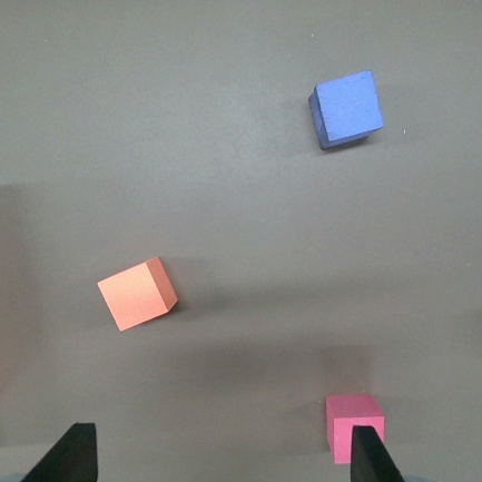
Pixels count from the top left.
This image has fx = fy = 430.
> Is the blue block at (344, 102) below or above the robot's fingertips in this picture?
above
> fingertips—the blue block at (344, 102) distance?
14.8 inches
